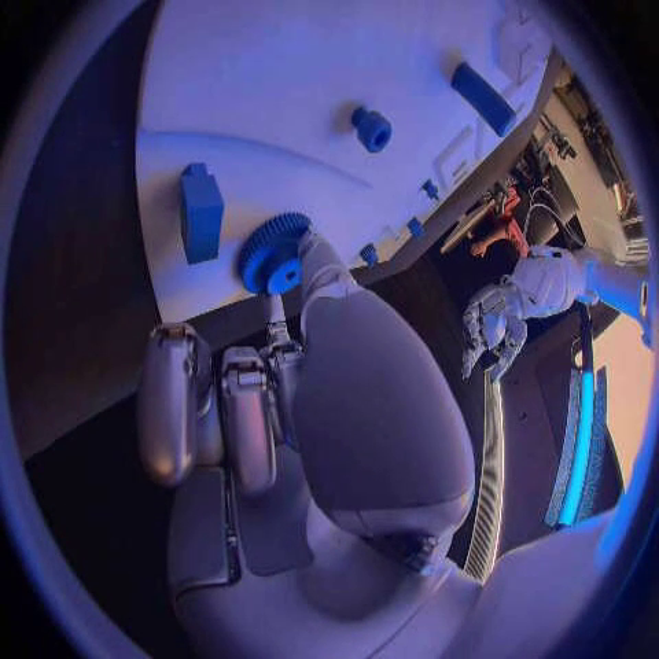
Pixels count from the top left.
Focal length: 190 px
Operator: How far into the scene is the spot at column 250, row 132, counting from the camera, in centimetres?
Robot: 5.2
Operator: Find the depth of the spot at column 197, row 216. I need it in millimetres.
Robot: 46
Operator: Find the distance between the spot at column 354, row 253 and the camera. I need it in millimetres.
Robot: 240
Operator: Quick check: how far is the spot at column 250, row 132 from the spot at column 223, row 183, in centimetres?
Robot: 2.4
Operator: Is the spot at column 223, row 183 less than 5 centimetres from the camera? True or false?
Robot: false
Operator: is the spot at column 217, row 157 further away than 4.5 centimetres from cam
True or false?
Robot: true
